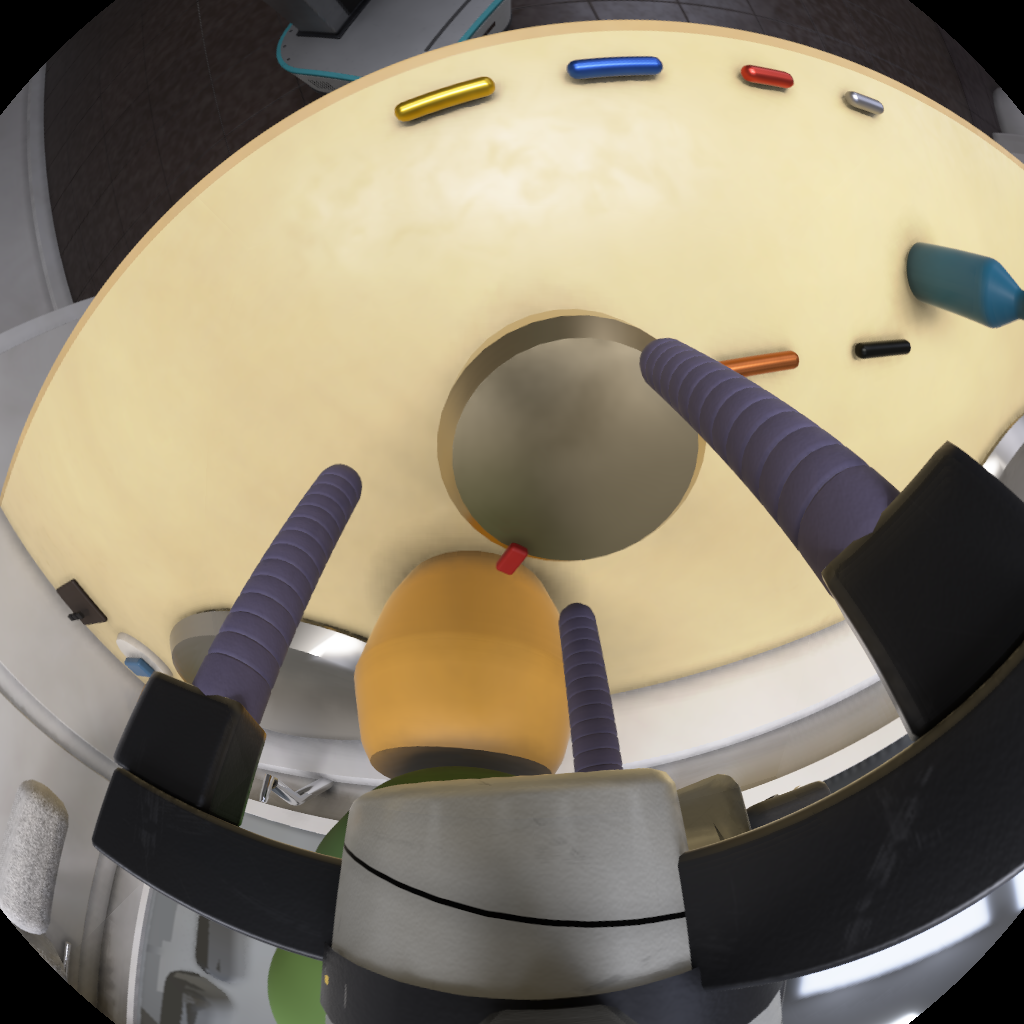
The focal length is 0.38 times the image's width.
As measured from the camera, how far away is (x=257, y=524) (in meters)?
0.363

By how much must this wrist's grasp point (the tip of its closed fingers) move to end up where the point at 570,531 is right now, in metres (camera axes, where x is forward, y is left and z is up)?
(0.049, -0.024, -0.015)

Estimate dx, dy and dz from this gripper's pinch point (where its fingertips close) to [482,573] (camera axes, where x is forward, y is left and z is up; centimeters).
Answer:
(19.5, 3.0, -5.9)

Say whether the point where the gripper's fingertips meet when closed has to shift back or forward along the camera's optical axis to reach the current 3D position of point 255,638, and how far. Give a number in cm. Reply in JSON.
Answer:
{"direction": "back", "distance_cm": 7.3}

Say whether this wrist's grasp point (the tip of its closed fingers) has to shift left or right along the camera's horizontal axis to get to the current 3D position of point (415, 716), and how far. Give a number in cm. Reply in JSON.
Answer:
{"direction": "left", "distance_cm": 7.0}

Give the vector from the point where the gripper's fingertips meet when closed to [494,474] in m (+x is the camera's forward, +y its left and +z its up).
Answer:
(0.030, 0.012, 0.011)

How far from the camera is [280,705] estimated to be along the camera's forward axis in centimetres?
53.1

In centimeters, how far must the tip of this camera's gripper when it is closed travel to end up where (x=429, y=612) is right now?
18.6

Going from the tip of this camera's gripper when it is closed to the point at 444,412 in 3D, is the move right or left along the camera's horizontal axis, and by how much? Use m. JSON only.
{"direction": "left", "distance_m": 0.034}

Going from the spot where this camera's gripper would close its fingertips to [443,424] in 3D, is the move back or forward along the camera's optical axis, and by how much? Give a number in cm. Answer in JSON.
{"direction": "forward", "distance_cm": 2.3}

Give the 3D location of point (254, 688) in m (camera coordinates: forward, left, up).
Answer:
(0.061, 0.052, -0.035)

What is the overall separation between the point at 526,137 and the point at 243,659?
31.0 centimetres

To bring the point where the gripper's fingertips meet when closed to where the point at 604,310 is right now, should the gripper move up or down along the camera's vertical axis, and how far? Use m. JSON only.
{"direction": "up", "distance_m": 0.139}

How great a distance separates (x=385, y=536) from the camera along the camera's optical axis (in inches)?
14.56

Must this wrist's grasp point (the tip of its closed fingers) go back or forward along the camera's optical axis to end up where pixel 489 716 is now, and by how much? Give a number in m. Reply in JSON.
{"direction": "forward", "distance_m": 0.096}

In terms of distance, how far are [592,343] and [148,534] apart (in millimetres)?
594

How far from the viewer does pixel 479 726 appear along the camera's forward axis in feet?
0.760

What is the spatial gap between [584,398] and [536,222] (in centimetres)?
16.4

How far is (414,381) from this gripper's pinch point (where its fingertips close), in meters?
0.188

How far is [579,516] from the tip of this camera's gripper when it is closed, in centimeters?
5.2
